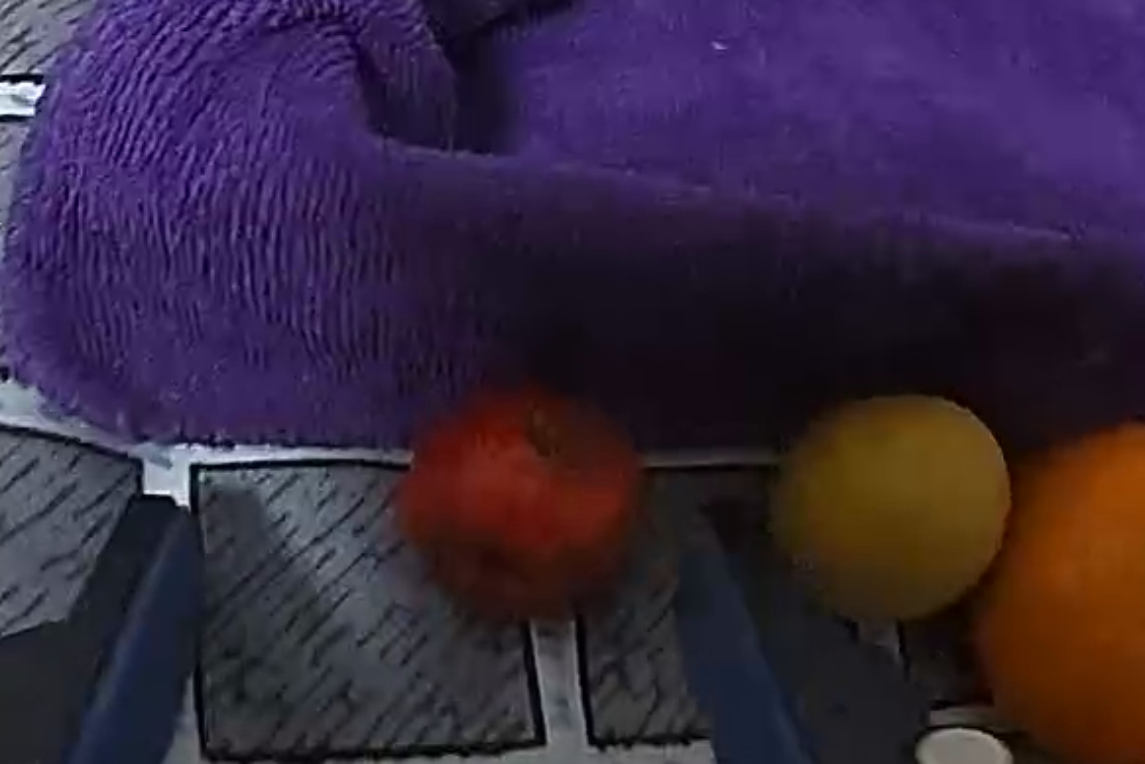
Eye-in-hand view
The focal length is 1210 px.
### From the camera's point of view, does the red fruit seen at (518, 501) need to move closer or farther to get to the purple towel seen at (966, 65)?
A: farther
B: closer
A

### Which horizontal direction in the frame leads the purple towel seen at (966, 65) to the red fruit seen at (518, 501)?
A: right
B: left
B

### The yellow-green fruit seen at (890, 491) is staying where it is; to get the purple towel seen at (966, 65) there, must it go farther from the camera or closer to it?
A: closer
B: farther
A

### relative to the yellow-green fruit seen at (890, 491), is the red fruit seen at (518, 501) left or right in the picture?
A: right
B: left
B

### To place the purple towel seen at (966, 65) at the red fruit seen at (518, 501), would a person move it down or up in the picture?
A: down
B: up
A

